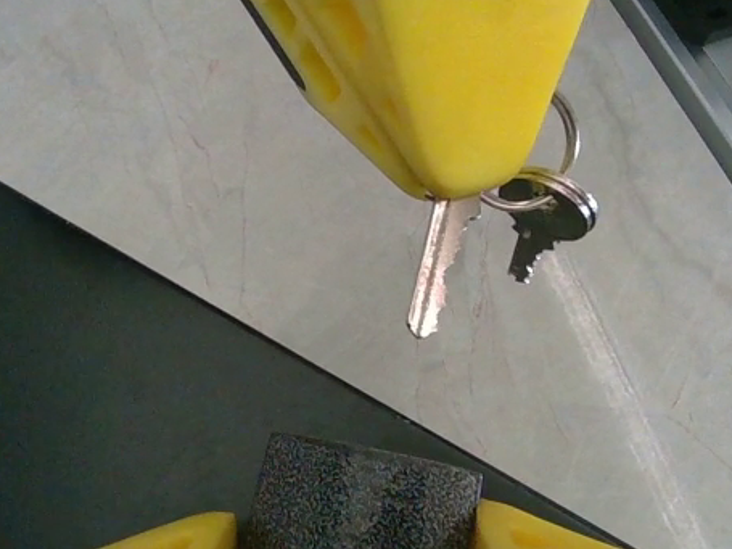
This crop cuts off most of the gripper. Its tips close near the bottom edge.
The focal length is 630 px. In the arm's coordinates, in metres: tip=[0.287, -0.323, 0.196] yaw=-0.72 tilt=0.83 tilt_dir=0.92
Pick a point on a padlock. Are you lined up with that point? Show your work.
Padlock: pixel (356, 536)
Going straight down, the gripper lands at: (348, 545)
Error right in the image ≈ 0.002 m
Error up in the image ≈ 0.001 m
Image right, in the arm's axes = (cos(yaw), sin(yaw)) = (cos(-0.72), sin(-0.72)) = (0.752, -0.659)
Image up, in the arm's axes = (-sin(yaw), cos(yaw)) = (0.659, 0.752)
Move = error right × image right + error up × image up = 0.002 × (0.752, -0.659) + 0.001 × (0.659, 0.752) = (0.002, -0.001) m
Target = tip + move = (0.287, -0.323) + (0.002, -0.001) = (0.289, -0.324) m
Length of the move = √(0.002² + (-0.001)²) = 0.002 m
Lined up (within 0.02 m)? 0.002 < 0.02, so yes
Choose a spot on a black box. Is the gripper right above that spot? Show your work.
Black box: pixel (32, 385)
Going straight down, the gripper lands at: (348, 545)
Error right in the image ≈ -0.054 m
Error up in the image ≈ 0.027 m
Image right, in the arm's axes = (cos(yaw), sin(yaw)) = (cos(-0.72), sin(-0.72)) = (0.752, -0.659)
Image up, in the arm's axes = (-sin(yaw), cos(yaw)) = (0.659, 0.752)
Move = error right × image right + error up × image up = -0.054 × (0.752, -0.659) + 0.027 × (0.659, 0.752) = (-0.023, 0.056) m
Target = tip + move = (0.287, -0.323) + (-0.023, 0.056) = (0.264, -0.267) m
Length of the move = √((-0.023)² + 0.056²) = 0.061 m
Lined up (within 0.02 m)? 0.061 ≥ 0.02, so no
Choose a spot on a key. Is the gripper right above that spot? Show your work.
Key: pixel (436, 263)
Going straight down, the gripper lands at: (348, 545)
Error right in the image ≈ 0.014 m
Error up in the image ≈ 0.037 m
Image right, in the arm's axes = (cos(yaw), sin(yaw)) = (cos(-0.72), sin(-0.72)) = (0.752, -0.659)
Image up, in the arm's axes = (-sin(yaw), cos(yaw)) = (0.659, 0.752)
Move = error right × image right + error up × image up = 0.014 × (0.752, -0.659) + 0.037 × (0.659, 0.752) = (0.035, 0.019) m
Target = tip + move = (0.287, -0.323) + (0.035, 0.019) = (0.322, -0.304) m
Length of the move = √(0.035² + 0.019²) = 0.040 m
Lined up (within 0.02 m)? 0.040 ≥ 0.02, so no
